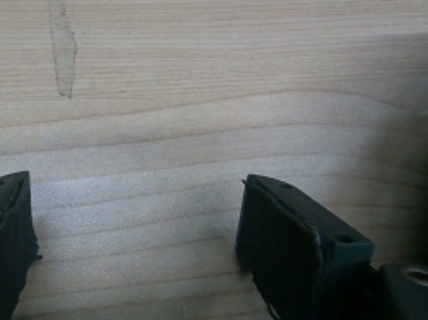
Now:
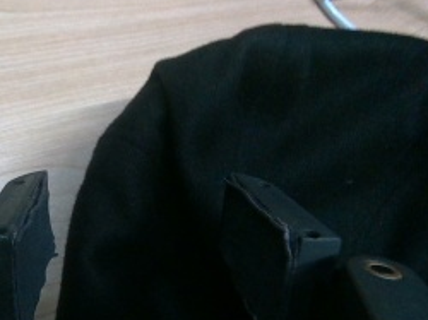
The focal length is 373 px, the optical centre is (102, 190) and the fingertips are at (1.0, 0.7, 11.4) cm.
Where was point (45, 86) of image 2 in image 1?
[338, 5]
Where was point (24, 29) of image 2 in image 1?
out of view
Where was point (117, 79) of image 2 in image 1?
out of view
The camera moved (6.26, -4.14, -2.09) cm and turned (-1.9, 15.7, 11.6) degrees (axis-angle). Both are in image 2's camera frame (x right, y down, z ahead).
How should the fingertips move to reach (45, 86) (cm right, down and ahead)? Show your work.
Match in image 1: (338, 5)
Lens distortion: small
Without the rotation = (338, 5) rotated by (1.9, -15.7, -11.6) degrees = (179, -20)
Shift in x = 179 − 45 = 134 px
Pixels from centre = 179 − 102 = 77 px
Depth = (focal length × move right − pixels from centre × move ahead) ÷ shift = (373 × 6.26 − 77 × (-2.09)) ÷ 134 = (2334.98 − (-160.93)) ÷ 134 = 2495.91 ÷ 134 = 18.6 cm
Right of the camera = (x − centre x) × depth ÷ focal length = (45 − 102) × 18.6 ÷ 373 = -2.8 cm
Down from the camera = (y − centre y) × depth ÷ focal length = (86 − 190) × 18.6 ÷ 373 = -5.2 cm
From the fingertips = (right, down, depth) − fingertips = (-2.8, -5.2, 18.6) − (1.0, 0.7, 11.4) = (-3.8, -5.9, 7.2) cm
Between the fingers? no
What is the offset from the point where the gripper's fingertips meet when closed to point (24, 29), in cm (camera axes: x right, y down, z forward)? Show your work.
Match in image 1: out of view, so can't triangulate
Estimated depth ≈ 19.8 cm
Right of the camera = (x − centre x) × depth ÷ focal length = (24 − 102) × 19.8 ÷ 373 = -4.1 cm
Down from the camera = (y − centre y) × depth ÷ focal length = (29 − 190) × 19.8 ÷ 373 = -8.5 cm
From the fingertips = (right, down, depth) − fingertips = (-4.1, -8.5, 19.8) − (1.0, 0.7, 11.4) = (-5.1, -9.2, 8.4) cm
Between the fingers? no
